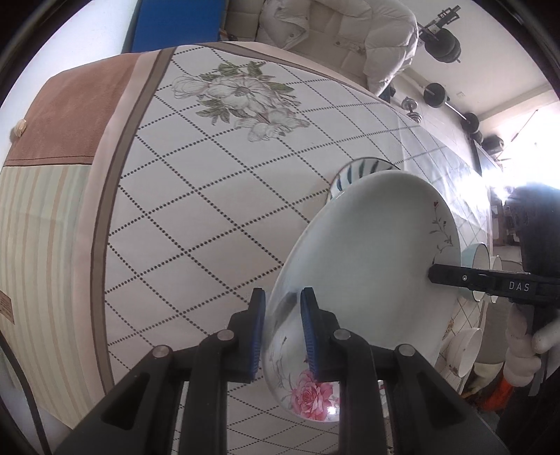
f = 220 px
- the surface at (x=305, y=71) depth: 30.2 cm
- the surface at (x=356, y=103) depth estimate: 32.6 cm
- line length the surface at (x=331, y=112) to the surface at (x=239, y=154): 17.5 cm
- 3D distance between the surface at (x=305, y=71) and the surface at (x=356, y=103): 11.0 cm
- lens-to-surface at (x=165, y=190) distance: 23.8 cm
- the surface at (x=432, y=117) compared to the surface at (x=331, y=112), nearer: The surface at (x=331, y=112)
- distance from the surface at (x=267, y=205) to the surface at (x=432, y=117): 226.8 cm
